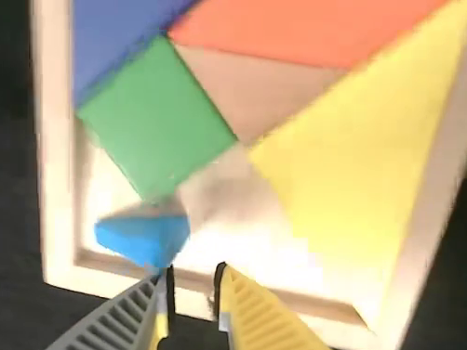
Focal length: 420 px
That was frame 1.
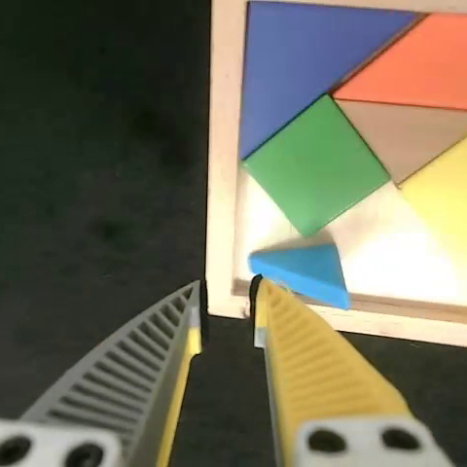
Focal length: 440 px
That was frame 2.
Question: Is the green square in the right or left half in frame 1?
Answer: left

